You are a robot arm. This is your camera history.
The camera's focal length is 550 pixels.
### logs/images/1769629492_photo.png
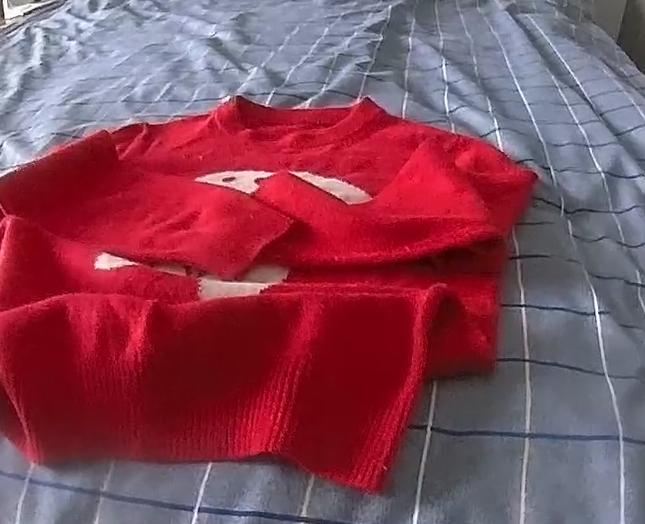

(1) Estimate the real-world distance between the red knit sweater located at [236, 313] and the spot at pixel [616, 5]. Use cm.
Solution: 200.0 centimeters
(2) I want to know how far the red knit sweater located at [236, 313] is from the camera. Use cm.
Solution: 25.4 centimeters
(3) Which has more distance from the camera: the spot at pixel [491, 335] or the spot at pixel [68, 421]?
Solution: the spot at pixel [491, 335]
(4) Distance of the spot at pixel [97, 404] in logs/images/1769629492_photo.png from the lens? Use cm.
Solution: 23.7 centimeters
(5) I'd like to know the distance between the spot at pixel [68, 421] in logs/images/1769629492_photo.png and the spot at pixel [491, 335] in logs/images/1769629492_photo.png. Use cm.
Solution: 22.5 centimeters
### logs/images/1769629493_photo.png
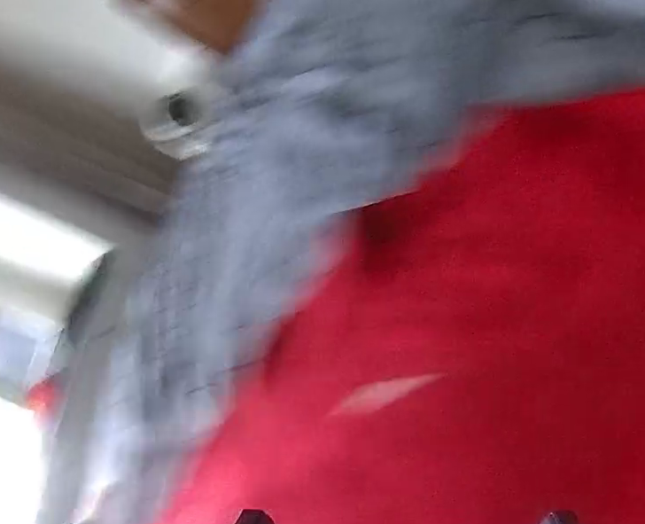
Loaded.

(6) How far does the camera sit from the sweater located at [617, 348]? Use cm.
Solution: 15.1 centimeters
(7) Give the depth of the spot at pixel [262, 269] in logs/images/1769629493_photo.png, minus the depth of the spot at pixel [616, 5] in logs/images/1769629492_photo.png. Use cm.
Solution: -110.6 centimeters
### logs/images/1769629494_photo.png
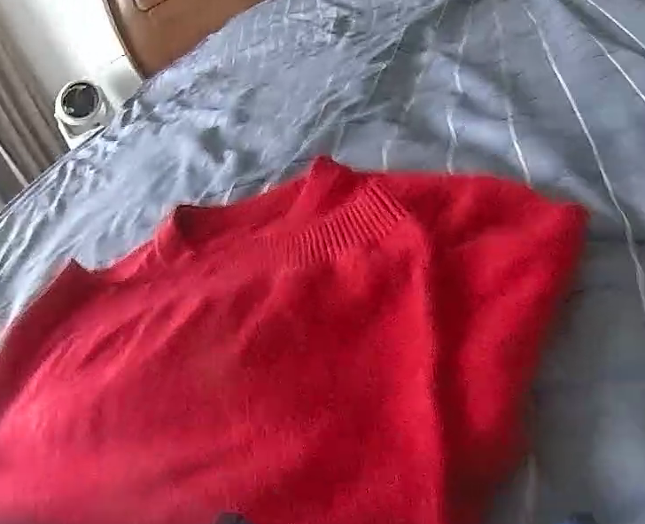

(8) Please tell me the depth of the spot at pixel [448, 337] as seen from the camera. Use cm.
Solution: 19.5 centimeters
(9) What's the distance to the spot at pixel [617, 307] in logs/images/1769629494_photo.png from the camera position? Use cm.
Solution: 19.0 centimeters
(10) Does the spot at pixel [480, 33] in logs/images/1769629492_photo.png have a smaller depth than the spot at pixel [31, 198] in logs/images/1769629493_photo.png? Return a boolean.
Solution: true
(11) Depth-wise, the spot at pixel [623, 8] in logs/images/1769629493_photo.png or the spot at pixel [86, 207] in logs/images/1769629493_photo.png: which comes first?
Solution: the spot at pixel [623, 8] in logs/images/1769629493_photo.png
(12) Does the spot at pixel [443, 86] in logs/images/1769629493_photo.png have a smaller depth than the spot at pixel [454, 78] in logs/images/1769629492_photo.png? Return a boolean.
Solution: true
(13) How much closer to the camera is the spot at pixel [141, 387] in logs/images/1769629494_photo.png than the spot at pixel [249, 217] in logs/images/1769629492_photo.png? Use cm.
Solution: 11.2 centimeters
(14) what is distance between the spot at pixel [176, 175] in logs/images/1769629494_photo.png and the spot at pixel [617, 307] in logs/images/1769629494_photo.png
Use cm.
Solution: 51.2 centimeters
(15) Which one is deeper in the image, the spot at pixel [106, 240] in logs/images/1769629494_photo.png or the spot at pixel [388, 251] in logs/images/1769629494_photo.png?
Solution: the spot at pixel [106, 240] in logs/images/1769629494_photo.png
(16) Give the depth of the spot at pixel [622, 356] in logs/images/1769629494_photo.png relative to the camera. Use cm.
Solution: 16.8 centimeters
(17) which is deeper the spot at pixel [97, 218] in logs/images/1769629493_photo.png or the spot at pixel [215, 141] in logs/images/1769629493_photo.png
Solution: the spot at pixel [97, 218] in logs/images/1769629493_photo.png
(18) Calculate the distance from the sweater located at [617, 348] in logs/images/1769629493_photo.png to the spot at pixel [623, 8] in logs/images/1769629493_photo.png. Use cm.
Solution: 19.7 centimeters
